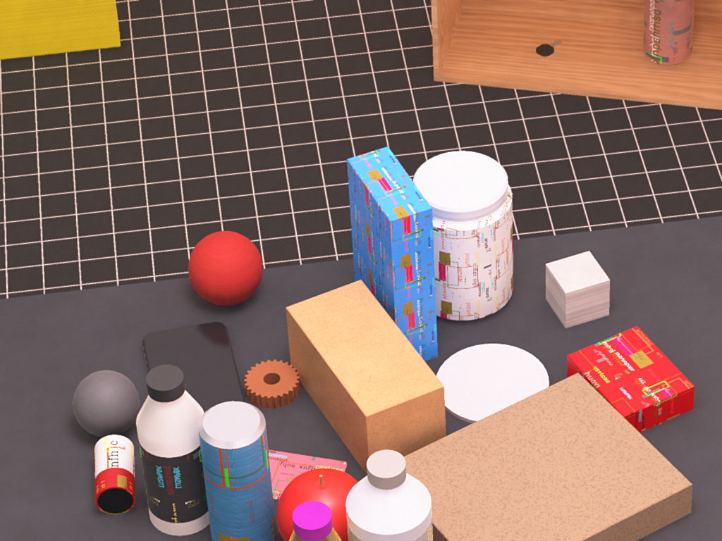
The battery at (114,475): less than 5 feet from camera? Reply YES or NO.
NO
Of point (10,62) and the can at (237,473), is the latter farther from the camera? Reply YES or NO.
NO
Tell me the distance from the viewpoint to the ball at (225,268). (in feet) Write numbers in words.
Eight feet
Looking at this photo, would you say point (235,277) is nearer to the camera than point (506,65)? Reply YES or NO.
YES
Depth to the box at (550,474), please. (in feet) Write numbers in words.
Seven feet
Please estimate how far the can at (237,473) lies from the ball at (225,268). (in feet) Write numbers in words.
One foot
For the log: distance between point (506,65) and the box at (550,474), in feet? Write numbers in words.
Six feet
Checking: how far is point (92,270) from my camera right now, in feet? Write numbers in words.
Twelve feet
